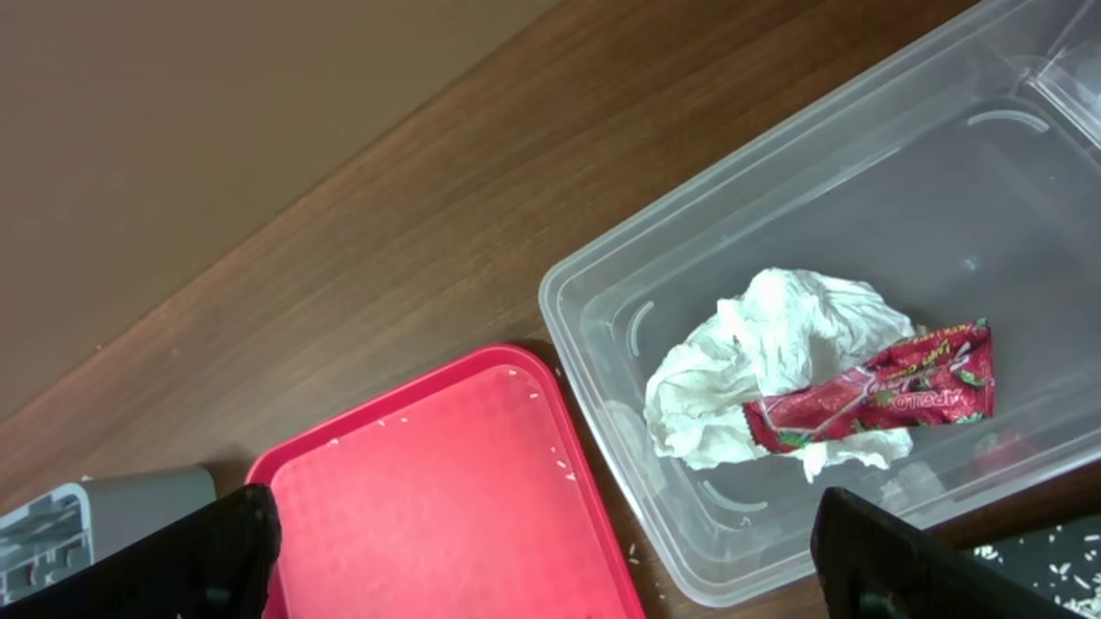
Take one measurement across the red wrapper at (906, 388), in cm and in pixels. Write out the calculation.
Real size: about 13.3 cm
Edge pixels: (750, 429), (991, 366)
Apparent size = sqrt((991 - 750)^2 + (429 - 366)^2) = 249 px
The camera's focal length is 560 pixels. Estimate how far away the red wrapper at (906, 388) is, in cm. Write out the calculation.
Distance from the camera = focal length * real size / apparent size = 560 * 13.3 / 249 = 29.9 cm
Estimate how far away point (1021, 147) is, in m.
0.324
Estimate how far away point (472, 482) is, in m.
0.409
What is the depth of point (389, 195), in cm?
49.1
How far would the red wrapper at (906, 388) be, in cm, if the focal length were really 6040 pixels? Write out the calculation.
Distance from the camera = focal length * real size / apparent size = 6040 * 13.3 / 249 = 322.6 cm
